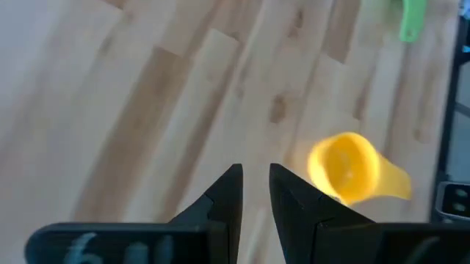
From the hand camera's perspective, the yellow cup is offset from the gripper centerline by 8.3 centimeters down.
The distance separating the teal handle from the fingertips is 38.0 centimeters.
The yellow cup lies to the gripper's right.
